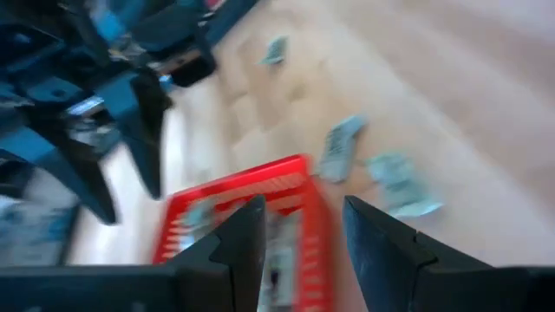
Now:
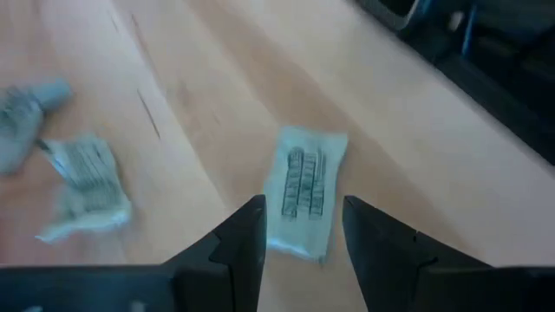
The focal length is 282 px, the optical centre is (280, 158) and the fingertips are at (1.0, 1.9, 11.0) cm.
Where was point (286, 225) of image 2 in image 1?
out of view
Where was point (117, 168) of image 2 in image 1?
[415, 173]
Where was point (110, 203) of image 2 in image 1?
[417, 199]
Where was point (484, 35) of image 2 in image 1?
out of view
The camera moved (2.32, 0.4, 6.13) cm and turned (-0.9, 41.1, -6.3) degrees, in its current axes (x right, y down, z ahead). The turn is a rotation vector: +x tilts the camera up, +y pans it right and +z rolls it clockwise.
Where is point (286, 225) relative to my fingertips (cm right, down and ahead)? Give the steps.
In image 1: out of view, so can't triangulate
Depth ≈ 12.0 cm
Right of the camera = (x - centre x) × depth / focal length = (286 - 280) × 12.0 / 282 = 0.3 cm
Down from the camera = (y - centre y) × depth / focal length = (225 - 158) × 12.0 / 282 = 2.9 cm
Offset = (right, down, depth) - fingertips = (0.3, 2.9, 12.0) - (1.0, 1.9, 11.0) = (-0.7, 1.0, 1.0) cm
Is that point where the fingertips would close? maybe
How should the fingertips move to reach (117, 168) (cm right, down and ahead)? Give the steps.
In image 1: (415, 173)
Lens distortion: small
Corrected for the turn = (415, 173) rotated by (0.9, -41.1, 6.3) degrees = (200, 170)
Parallax in x = 200 - 117 = 83 px
Pixels from centre = 200 - 280 = -80 px
Depth = (focal length × move right - pixels from centre × move ahead) / parallax = (282 × 2.32 - (-80) × 6.13) / 83 = (654.24 - (-490.4)) / 83 = 1144.64 / 83 = 13.8 cm
Right of the camera = (x - centre x) × depth / focal length = (117 - 280) × 13.8 / 282 = -8.0 cm
Down from the camera = (y - centre y) × depth / focal length = (168 - 158) × 13.8 / 282 = 0.5 cm
Offset = (right, down, depth) - fingertips = (-8.0, 0.5, 13.8) - (1.0, 1.9, 11.0) = (-9.0, -1.4, 2.8) cm
Is that point where the fingertips would close? no
